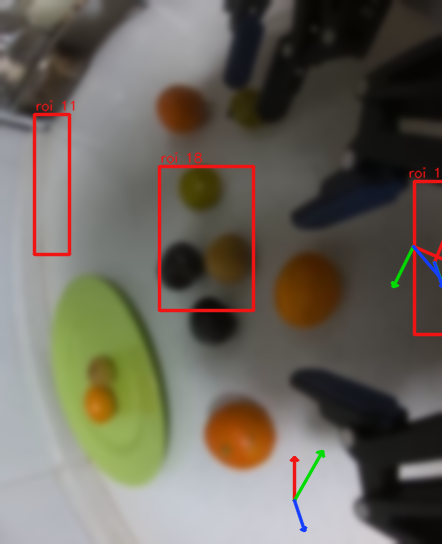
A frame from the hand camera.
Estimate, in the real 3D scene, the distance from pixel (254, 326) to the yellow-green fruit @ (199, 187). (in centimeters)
8.9 centimeters

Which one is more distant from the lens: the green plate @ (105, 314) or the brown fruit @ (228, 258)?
the green plate

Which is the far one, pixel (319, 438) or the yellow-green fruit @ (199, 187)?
the yellow-green fruit @ (199, 187)

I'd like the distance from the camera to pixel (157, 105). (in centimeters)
16.6 centimeters

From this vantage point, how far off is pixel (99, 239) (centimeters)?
26.0 centimeters

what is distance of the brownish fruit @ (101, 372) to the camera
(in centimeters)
20.5 centimeters

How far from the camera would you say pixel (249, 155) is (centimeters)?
16.2 centimeters

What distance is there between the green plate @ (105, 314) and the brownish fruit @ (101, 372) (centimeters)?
5.2 centimeters

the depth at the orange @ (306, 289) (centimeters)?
10.9 centimeters

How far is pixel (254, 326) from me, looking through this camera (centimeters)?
15.0 centimeters

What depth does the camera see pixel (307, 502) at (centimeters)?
11.4 centimeters

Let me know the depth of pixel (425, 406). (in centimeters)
9.0 centimeters

